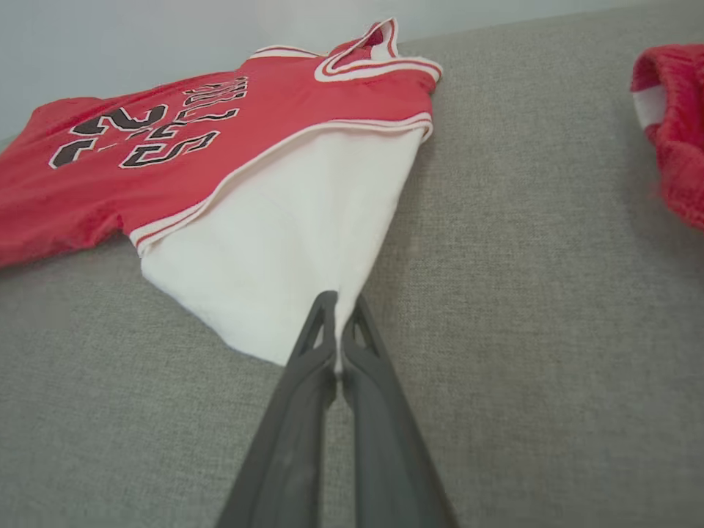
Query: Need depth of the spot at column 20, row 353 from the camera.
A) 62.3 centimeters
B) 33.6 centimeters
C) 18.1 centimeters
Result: C
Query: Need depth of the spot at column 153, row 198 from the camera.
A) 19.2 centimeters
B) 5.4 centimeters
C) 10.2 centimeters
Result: A
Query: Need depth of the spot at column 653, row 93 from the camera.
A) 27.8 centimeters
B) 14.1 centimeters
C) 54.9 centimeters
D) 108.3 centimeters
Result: B
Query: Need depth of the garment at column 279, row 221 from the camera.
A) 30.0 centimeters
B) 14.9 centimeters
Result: B
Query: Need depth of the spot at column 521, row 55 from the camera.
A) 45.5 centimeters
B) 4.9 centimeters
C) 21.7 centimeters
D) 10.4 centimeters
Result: C
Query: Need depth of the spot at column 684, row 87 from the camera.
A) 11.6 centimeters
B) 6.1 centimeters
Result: A
